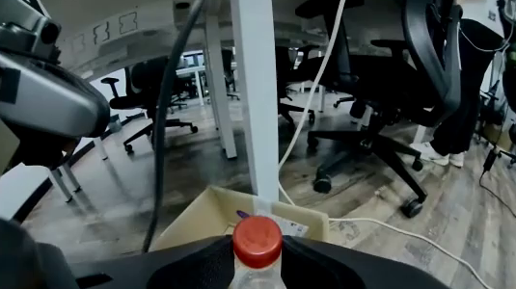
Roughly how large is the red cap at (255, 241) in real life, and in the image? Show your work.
Real size ≈ 3.3 cm
Opposite edges: (233, 241), (282, 241)
Size in pixels = 282 - 233 = 49 px
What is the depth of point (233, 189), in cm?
58.3
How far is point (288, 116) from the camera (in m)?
1.100
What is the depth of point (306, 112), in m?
0.263
